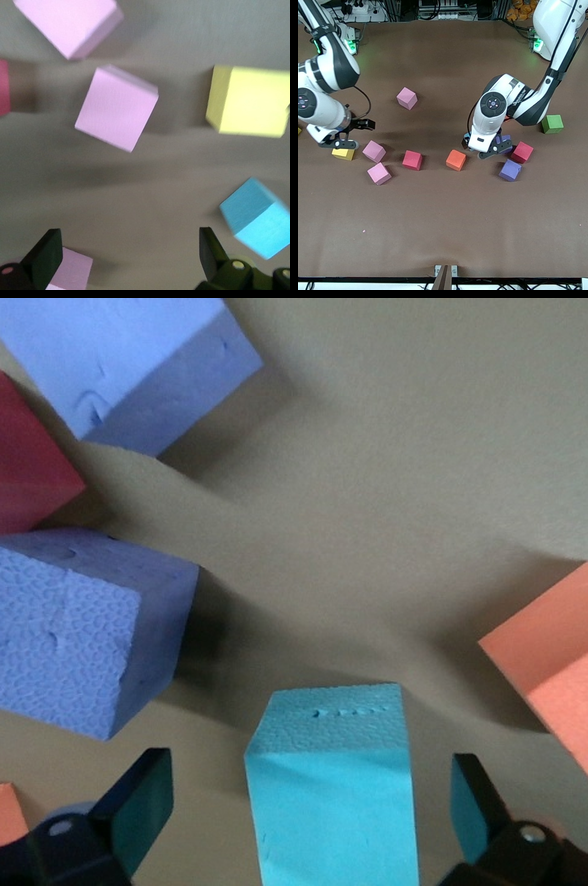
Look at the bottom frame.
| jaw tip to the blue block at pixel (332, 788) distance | 1 cm |
